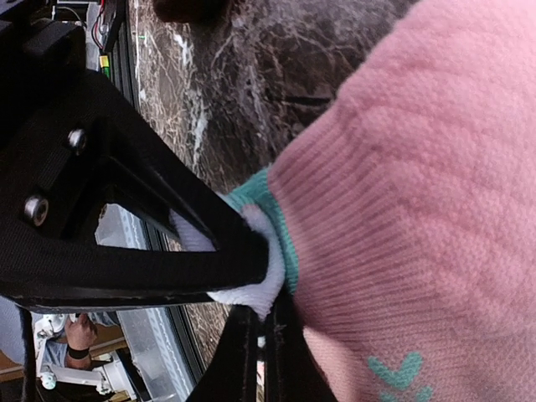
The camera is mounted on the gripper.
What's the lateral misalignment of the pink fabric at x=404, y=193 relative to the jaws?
right 0.028 metres
